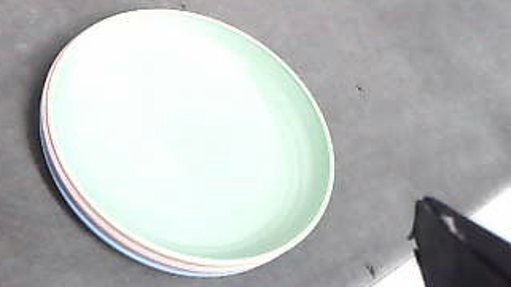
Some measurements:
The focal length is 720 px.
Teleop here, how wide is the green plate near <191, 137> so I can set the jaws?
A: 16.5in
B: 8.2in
B
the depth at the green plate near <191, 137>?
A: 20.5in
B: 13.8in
A
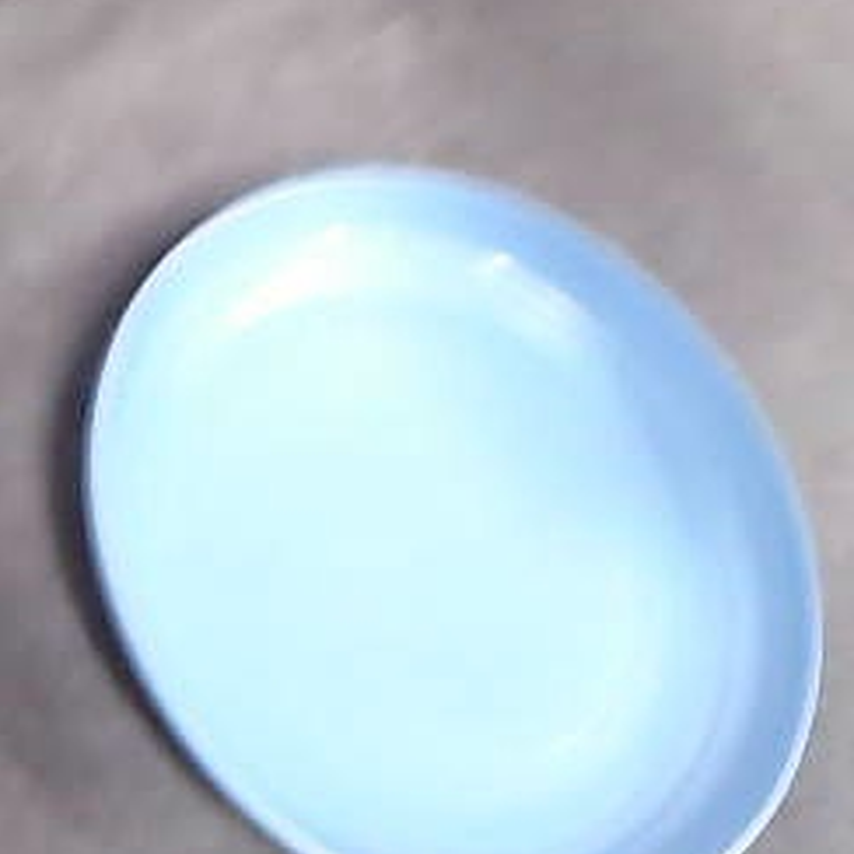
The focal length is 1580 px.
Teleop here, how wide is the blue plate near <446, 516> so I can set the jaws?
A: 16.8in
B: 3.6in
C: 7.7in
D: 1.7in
C
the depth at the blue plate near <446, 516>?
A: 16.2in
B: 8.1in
A
